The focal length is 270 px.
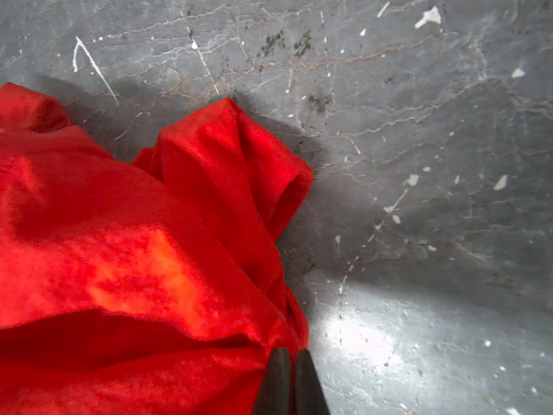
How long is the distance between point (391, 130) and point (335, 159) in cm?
3.2

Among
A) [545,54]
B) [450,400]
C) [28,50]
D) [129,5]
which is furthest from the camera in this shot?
[28,50]

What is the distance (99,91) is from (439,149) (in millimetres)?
242

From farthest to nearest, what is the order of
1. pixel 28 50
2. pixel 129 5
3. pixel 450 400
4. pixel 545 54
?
pixel 28 50, pixel 129 5, pixel 450 400, pixel 545 54

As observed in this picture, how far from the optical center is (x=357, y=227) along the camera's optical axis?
14.5 cm

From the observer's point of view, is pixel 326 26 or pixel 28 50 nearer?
pixel 326 26

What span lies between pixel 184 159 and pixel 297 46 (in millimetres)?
87

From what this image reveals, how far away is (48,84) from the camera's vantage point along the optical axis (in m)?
0.242

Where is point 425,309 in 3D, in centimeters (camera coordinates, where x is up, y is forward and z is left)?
(-4.9, 13.4, -7.6)

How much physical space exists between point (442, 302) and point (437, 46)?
11.8 centimetres

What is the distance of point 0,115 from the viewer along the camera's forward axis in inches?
8.67

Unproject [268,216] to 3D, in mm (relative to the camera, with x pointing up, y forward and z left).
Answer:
(-5, 148, 4)

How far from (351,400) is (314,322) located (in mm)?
45

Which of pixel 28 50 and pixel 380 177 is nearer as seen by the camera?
pixel 380 177

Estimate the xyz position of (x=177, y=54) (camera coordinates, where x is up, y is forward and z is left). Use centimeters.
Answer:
(9.7, 18.5, 6.6)

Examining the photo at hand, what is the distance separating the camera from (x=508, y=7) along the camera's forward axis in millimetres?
113

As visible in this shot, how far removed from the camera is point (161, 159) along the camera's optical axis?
15.3 centimetres

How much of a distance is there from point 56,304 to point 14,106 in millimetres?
179

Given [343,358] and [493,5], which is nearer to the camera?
[493,5]

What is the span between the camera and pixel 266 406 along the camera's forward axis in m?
0.068

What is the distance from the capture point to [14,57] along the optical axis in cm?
25.9

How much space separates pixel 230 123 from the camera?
0.485 feet

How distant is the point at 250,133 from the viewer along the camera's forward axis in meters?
0.154
